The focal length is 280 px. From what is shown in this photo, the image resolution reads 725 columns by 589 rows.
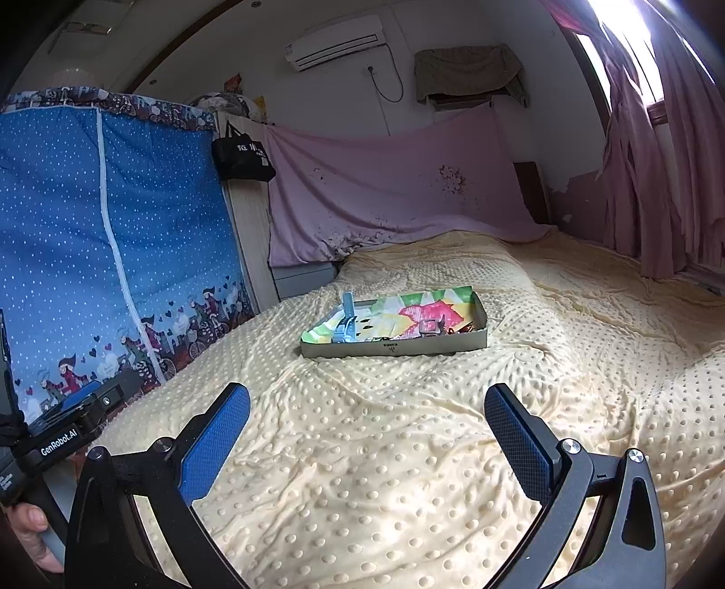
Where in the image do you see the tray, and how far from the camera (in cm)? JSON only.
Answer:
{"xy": [394, 348], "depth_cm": 46.1}

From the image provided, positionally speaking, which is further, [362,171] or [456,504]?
[362,171]

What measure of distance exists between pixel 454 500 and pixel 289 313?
68.7 centimetres

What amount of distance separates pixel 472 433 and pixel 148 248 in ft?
3.818

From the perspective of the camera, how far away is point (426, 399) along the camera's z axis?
32.9 cm

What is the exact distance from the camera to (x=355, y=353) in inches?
19.06

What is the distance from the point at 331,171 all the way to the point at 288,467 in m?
1.913

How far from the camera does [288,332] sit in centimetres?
65.7

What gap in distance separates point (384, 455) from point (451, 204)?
1.725m

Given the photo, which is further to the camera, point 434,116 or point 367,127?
point 367,127

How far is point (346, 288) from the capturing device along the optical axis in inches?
39.89

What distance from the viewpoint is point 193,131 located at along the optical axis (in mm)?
1068

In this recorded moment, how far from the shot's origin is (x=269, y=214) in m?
1.753

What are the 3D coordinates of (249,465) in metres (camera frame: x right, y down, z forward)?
(-0.133, 0.185, 0.265)

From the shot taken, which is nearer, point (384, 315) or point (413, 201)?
point (384, 315)

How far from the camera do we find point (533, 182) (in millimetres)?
1504

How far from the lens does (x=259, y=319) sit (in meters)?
0.803

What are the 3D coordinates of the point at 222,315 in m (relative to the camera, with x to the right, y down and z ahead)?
(-0.661, 0.046, 1.176)

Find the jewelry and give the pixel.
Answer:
[428,329]
